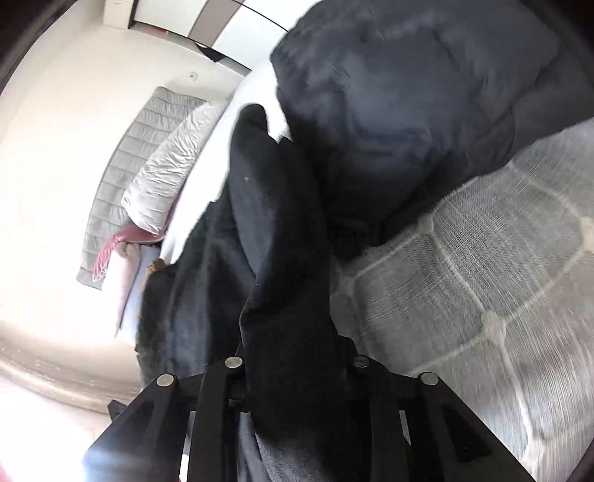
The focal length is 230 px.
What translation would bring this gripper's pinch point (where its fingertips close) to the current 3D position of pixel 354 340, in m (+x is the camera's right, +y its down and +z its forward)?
(0.033, 0.011, 0.002)

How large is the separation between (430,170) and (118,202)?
189.8cm

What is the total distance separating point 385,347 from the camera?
11.5 centimetres

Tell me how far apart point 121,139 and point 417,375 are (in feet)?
6.935

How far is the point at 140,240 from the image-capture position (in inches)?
43.71

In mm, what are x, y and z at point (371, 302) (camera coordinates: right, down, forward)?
(44, 25, 131)

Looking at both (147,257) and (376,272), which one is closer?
(376,272)

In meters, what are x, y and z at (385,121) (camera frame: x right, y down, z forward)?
(0.039, -0.063, 0.083)

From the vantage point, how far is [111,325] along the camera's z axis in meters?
0.978

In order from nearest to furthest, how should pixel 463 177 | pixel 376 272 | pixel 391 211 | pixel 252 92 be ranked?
pixel 463 177 < pixel 391 211 < pixel 376 272 < pixel 252 92

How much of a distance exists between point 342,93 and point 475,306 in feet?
0.439

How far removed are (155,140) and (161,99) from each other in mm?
413

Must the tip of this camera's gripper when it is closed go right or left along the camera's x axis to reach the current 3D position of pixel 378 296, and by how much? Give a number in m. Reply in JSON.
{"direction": "right", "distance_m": 0.046}

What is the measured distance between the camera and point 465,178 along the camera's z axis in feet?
0.281

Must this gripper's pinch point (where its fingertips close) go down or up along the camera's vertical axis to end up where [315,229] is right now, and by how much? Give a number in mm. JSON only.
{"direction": "up", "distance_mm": 53}

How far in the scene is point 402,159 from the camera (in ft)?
0.278

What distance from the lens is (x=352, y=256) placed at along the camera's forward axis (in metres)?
0.151

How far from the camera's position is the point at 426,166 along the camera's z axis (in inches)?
3.28

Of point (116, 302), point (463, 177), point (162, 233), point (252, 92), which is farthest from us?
point (162, 233)

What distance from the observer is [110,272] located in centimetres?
94.1

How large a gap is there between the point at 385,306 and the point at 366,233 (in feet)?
0.144

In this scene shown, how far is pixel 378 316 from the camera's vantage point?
125 millimetres

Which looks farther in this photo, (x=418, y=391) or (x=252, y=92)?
(x=252, y=92)

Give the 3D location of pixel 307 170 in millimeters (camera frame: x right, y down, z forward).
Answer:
(5, -53, 127)

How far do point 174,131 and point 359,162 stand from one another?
1.552m

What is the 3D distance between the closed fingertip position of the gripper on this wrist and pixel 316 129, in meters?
0.124

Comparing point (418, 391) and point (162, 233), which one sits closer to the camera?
point (418, 391)
